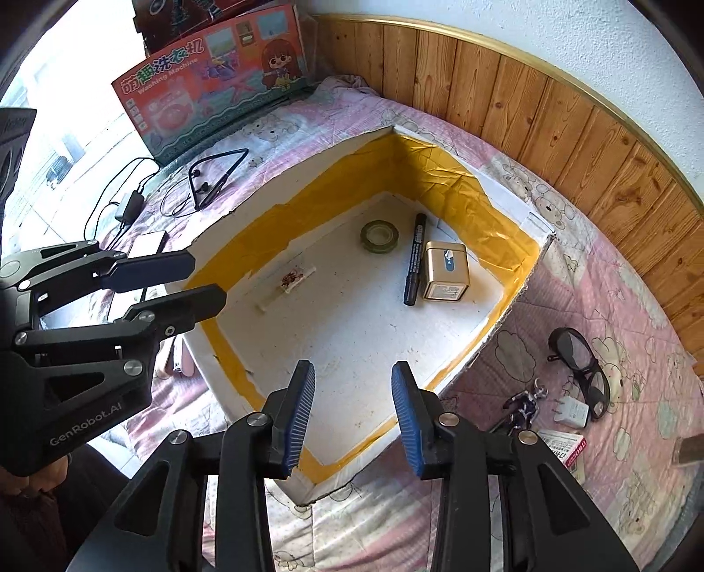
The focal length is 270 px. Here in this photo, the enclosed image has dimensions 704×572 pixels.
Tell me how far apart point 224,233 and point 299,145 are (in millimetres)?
312

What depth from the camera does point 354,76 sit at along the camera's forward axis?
0.52m

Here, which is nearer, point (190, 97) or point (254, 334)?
point (254, 334)

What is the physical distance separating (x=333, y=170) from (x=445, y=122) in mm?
354

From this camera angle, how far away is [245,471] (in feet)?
0.18

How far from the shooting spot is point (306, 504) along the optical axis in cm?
12.1

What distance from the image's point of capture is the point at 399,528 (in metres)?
0.20

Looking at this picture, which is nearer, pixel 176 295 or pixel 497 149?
pixel 176 295

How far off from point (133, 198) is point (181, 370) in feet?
1.30

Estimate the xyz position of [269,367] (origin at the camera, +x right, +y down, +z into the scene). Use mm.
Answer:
(-88, 74, 275)

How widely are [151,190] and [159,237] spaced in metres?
0.18

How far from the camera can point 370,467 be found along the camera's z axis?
0.23 metres

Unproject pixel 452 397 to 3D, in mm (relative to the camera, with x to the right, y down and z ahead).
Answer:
(104, 103, 254)

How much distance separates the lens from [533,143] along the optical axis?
0.36 m

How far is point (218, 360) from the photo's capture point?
19.5 cm

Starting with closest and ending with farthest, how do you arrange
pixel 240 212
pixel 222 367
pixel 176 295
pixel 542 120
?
pixel 176 295
pixel 222 367
pixel 240 212
pixel 542 120

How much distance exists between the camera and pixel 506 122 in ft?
1.21

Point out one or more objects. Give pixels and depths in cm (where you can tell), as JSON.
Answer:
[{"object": "white plug", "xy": [572, 411], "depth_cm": 21.3}, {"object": "black marker", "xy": [416, 260], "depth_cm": 30.7}, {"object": "tape roll", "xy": [379, 236], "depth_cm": 33.4}, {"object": "white foam box", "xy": [499, 314]}, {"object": "gold tin", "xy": [445, 272], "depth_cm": 26.3}, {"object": "red packet", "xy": [567, 448]}]
